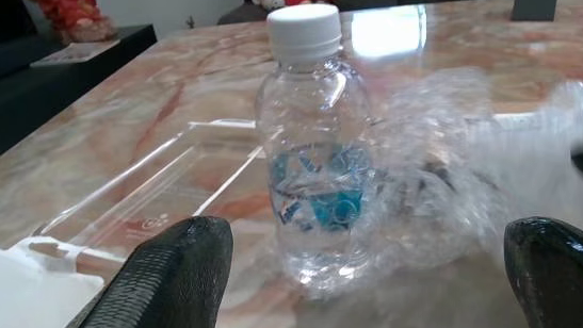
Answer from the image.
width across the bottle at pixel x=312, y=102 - 4.7 cm
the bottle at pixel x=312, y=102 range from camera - 18.1 cm
